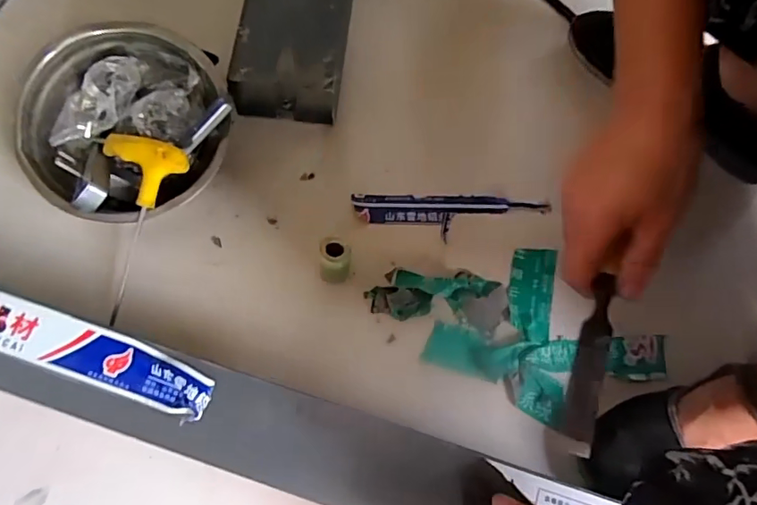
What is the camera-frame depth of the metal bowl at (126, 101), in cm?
46.8
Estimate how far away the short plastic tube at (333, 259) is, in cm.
44.9
